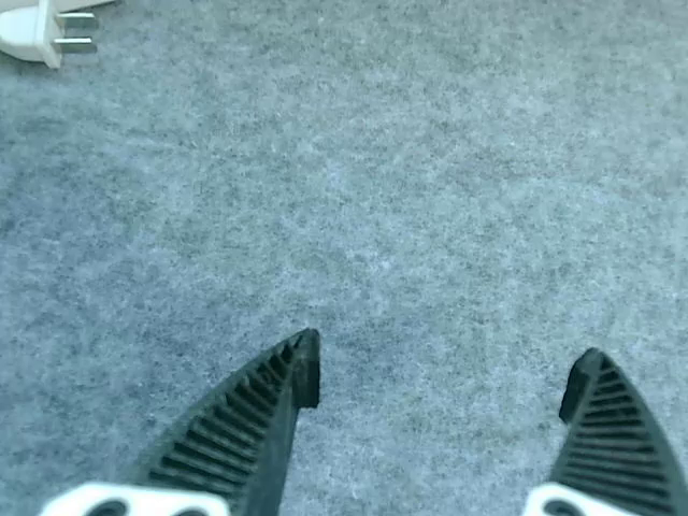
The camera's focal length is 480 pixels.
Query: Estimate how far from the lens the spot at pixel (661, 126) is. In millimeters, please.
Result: Looks like 211 mm.
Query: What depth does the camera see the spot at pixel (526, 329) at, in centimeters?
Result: That's 17.1 cm.
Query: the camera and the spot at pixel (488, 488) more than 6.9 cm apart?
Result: yes
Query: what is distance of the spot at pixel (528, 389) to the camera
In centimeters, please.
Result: 16.4 cm or so.
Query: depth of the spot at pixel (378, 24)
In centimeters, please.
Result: Close to 21.5 cm.
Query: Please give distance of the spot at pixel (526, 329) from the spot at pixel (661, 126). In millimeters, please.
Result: I'd say 117 mm.
